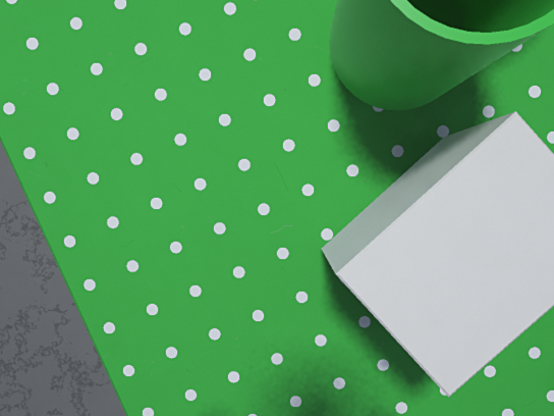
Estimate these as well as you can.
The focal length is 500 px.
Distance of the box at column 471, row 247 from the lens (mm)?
165 millimetres.

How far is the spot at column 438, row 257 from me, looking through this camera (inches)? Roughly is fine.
6 inches.

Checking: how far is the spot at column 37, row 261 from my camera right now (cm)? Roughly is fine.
92 centimetres.

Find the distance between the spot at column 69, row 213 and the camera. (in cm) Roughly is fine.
25 centimetres.

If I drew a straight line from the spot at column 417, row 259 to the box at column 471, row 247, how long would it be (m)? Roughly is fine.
0.02 metres.

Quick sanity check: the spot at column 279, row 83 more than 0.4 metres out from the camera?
No.

